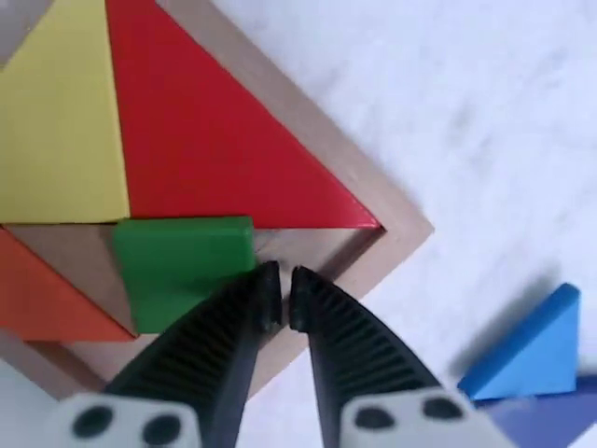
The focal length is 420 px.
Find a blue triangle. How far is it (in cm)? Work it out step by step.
Location: (536, 350)
Edge pixels: (510, 329), (567, 392)
Apparent span = √((567 - 510)² + (392 - 329)²) = 85 px
Actual span ≈ 2.5 cm
Distance from the camera = focal length × actual span / apparent span = 420 × 2.5 / 85 = 12.4 cm
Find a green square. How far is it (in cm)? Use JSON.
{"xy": [182, 267], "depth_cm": 11.4}
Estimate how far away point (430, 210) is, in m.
0.120
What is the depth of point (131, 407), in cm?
7.5
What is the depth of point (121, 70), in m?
0.104
